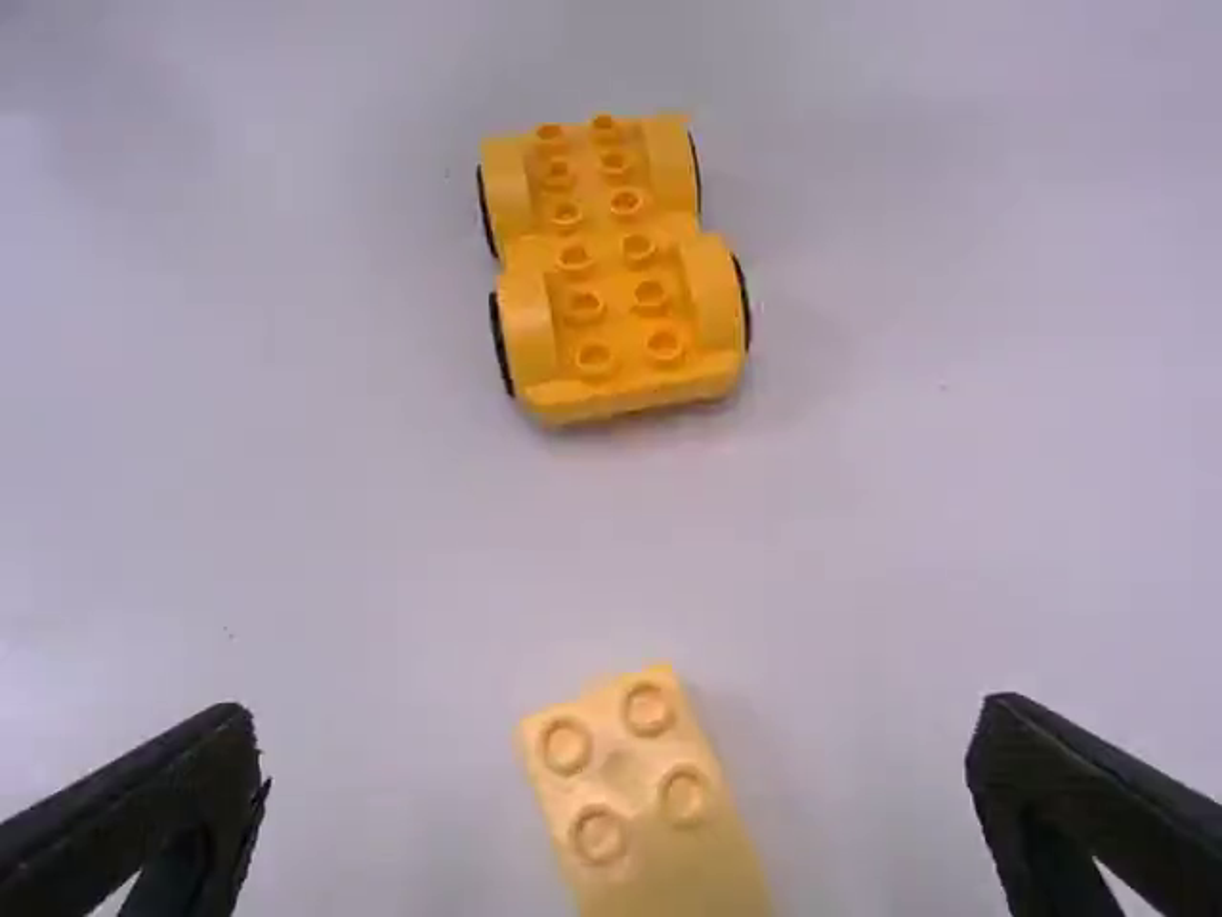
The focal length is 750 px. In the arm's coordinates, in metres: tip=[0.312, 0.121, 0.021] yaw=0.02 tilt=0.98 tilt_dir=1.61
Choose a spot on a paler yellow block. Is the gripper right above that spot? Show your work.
Paler yellow block: at (652, 841)
Where the gripper would land: (630, 785)
Error right in the picture: about 0.004 m
Error up in the picture: about -0.008 m
Picture right, in the arm's axes = (cos(yaw), sin(yaw)) = (cos(0.02), sin(0.02)) = (1.000, 0.020)
Picture up, in the arm's axes = (-sin(yaw), cos(yaw)) = (-0.020, 1.000)
Move = error right * picture right + error up * picture up = 0.004 * (1.000, 0.020) + (-0.008) * (-0.020, 1.000) = (0.004, -0.008) m
Goal = tip + move = (0.312, 0.121) + (0.004, -0.008) = (0.316, 0.113) m
Length of the move = sqrt(0.004^2 + (-0.008)^2) = 0.009 m
Lined up (within 0.02 m)? 0.009 < 0.02, so yes
